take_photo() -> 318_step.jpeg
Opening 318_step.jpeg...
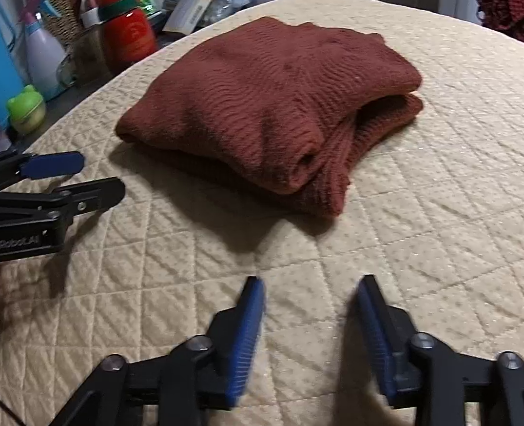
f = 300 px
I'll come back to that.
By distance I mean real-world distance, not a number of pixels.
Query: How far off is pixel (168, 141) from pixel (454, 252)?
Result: 167 mm
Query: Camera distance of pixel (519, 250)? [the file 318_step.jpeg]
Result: 112 mm
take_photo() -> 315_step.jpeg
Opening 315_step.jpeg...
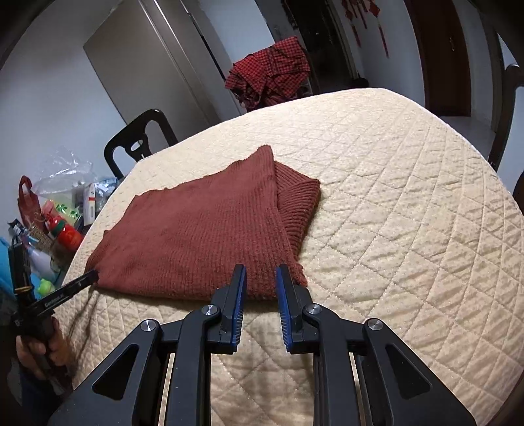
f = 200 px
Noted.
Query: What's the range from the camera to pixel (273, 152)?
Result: 295 mm
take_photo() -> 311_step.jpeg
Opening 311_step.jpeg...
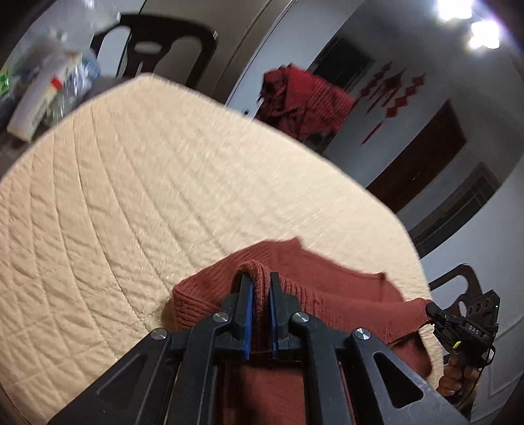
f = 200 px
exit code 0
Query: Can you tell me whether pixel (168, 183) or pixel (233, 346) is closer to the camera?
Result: pixel (233, 346)
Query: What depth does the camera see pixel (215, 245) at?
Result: 181 mm
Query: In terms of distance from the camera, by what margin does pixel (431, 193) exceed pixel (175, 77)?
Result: 1648 mm
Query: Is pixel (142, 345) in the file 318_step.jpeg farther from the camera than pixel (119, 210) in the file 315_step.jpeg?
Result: no
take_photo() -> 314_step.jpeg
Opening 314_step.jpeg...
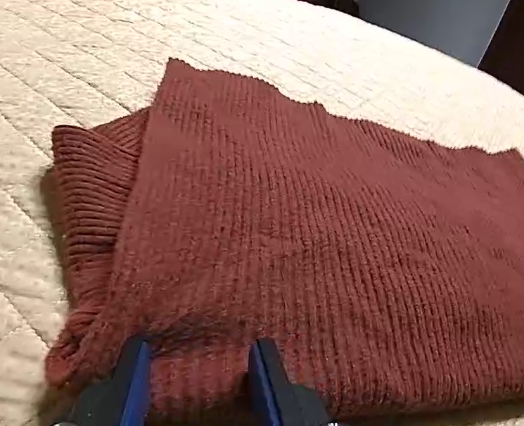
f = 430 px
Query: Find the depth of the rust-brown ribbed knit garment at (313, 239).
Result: 178 mm
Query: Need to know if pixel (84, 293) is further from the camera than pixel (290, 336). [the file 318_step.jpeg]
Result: yes
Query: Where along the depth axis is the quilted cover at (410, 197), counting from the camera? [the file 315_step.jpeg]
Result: 149 mm
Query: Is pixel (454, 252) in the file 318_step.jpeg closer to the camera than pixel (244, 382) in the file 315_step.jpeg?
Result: no
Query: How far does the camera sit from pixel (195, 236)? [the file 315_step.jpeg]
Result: 192 mm
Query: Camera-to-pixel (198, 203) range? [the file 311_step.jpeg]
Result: 200 mm
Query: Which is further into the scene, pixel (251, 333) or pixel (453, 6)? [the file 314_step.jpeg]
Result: pixel (453, 6)
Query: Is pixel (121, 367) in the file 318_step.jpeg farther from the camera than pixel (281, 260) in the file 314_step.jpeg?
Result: no
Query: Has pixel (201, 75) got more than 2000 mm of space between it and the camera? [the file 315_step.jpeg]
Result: no
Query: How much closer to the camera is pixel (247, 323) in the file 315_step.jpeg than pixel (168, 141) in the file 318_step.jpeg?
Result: 34 mm
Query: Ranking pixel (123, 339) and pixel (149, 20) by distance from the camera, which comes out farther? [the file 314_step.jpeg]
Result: pixel (149, 20)
